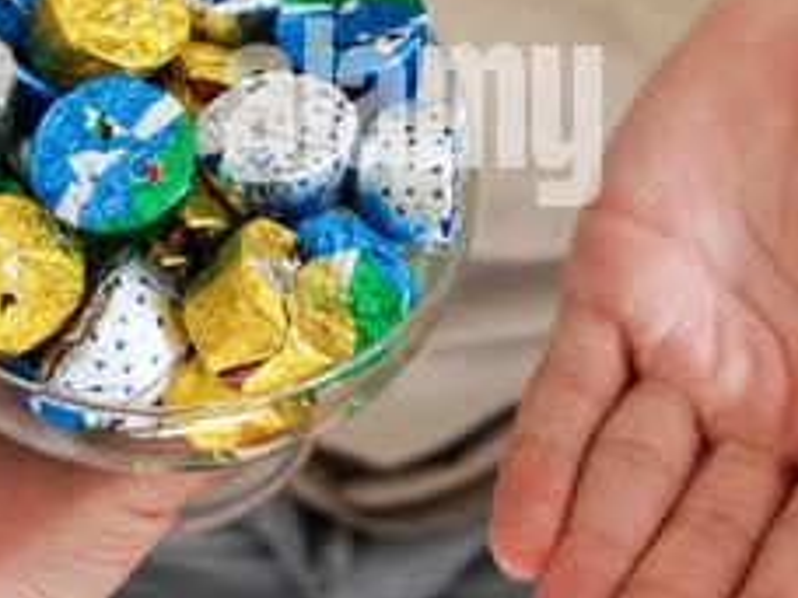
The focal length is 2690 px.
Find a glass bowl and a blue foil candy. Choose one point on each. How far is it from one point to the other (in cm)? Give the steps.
Glass bowl: pixel (148, 431), depth: about 52.0 cm
Blue foil candy: pixel (113, 155), depth: about 51.8 cm
Offset in the image plane: about 5.4 cm
Depth offset = 52.0 - 51.8 = 0.2 cm
Straight-line distance = sqrt(offset in the image plane^2 + depth offset^2) = sqrt(5.4^2 + 0.2^2) = 5.4 cm
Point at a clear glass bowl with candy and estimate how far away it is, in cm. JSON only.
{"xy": [166, 187], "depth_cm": 52.2}
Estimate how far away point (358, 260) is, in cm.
53.1
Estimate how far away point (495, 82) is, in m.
0.659
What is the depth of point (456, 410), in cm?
69.1
